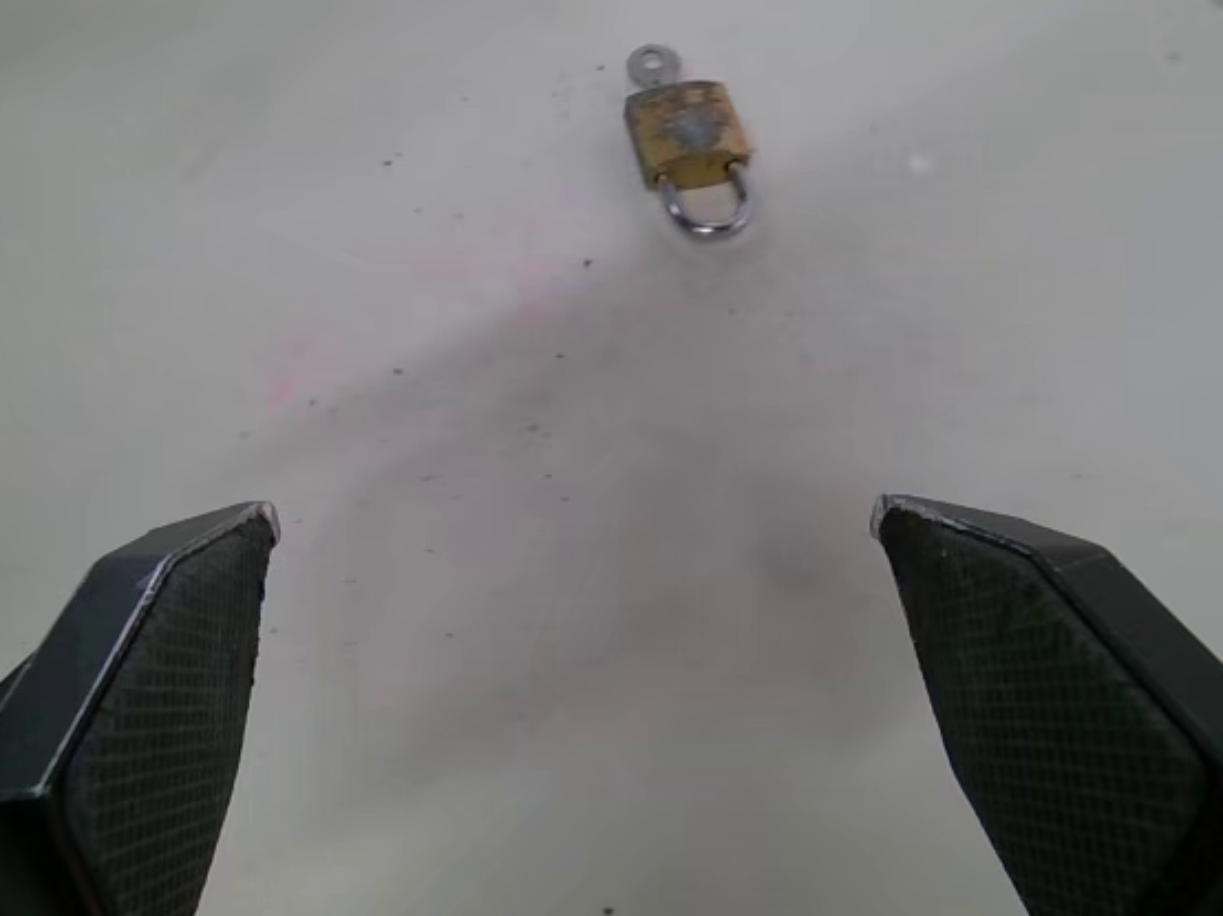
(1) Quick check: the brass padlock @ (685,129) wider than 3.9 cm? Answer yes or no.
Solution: no
